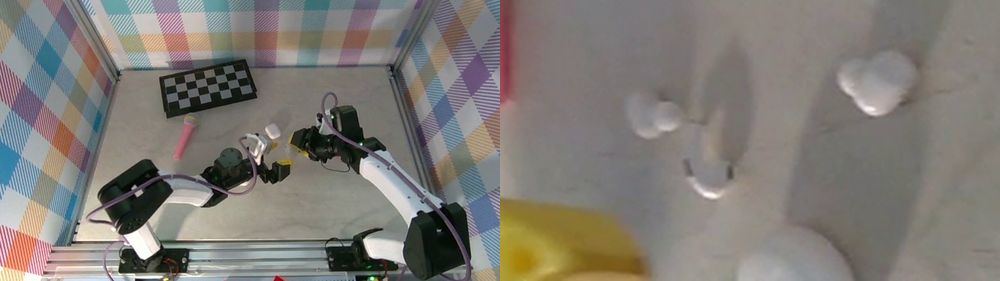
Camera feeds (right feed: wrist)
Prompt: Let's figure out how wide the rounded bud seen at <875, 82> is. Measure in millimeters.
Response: About 20 mm

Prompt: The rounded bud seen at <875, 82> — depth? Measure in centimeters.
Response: About 26.3 cm

